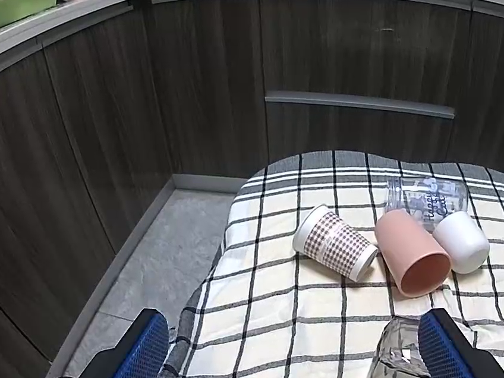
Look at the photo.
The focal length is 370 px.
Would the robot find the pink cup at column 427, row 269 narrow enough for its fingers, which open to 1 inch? no
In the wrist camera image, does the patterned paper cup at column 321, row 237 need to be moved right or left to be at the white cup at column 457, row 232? right
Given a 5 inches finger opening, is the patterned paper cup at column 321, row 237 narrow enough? yes
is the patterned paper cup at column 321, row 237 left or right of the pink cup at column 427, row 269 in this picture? left
